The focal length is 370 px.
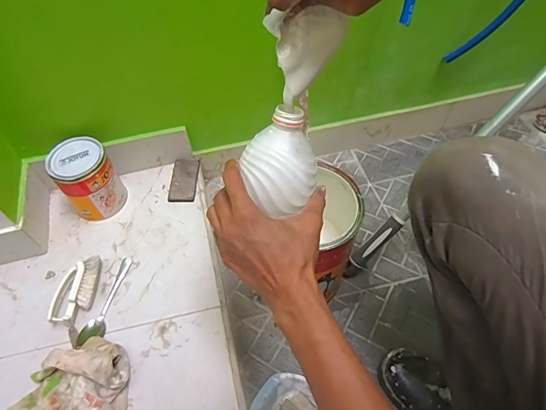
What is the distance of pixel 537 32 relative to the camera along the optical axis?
796 millimetres

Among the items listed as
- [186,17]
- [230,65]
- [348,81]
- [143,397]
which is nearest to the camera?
[143,397]

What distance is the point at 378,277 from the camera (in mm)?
762

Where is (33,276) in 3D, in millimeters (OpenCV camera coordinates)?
(-453, 136, 667)

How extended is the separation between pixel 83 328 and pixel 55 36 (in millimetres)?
494

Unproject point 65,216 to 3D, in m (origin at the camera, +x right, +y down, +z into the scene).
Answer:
(-0.440, 0.025, 0.753)

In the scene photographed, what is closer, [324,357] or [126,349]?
[324,357]

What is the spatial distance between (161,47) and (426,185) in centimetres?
54.2

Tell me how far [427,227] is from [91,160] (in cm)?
57.7

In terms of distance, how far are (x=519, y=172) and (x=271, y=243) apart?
0.738ft

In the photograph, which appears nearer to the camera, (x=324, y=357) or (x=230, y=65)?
(x=324, y=357)

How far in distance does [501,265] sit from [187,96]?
24.26 inches

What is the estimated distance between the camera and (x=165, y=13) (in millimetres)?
632

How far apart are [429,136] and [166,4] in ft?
2.387

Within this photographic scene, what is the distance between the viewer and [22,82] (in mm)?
618

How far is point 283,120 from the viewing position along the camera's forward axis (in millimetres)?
369

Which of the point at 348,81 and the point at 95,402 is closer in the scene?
the point at 95,402

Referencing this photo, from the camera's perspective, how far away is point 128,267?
2.223 feet

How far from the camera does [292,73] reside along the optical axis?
0.338 metres

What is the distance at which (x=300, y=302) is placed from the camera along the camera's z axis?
13.10 inches

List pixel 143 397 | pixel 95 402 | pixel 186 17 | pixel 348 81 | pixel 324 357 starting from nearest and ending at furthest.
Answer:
pixel 324 357
pixel 95 402
pixel 143 397
pixel 186 17
pixel 348 81

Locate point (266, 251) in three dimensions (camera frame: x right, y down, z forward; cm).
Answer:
(-0.7, 4.4, 34.8)

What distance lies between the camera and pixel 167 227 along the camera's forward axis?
73.1cm
